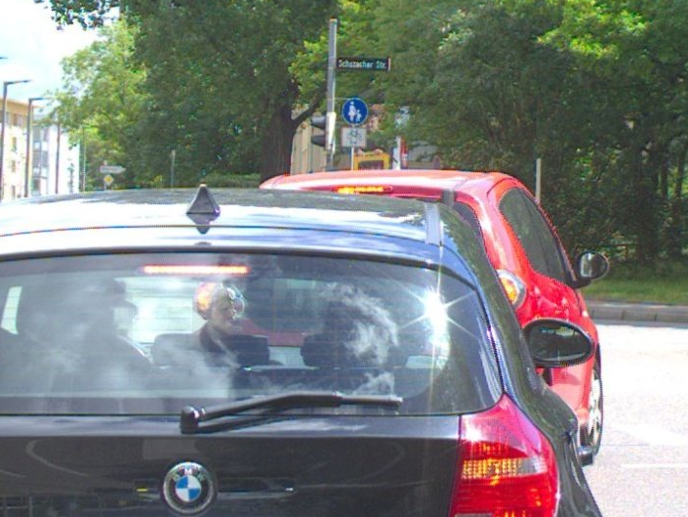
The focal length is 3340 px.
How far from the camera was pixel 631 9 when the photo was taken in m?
48.8

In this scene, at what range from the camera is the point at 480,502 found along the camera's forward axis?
250 inches

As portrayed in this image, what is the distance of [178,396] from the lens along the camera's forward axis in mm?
6773

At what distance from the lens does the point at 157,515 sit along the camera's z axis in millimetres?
6221
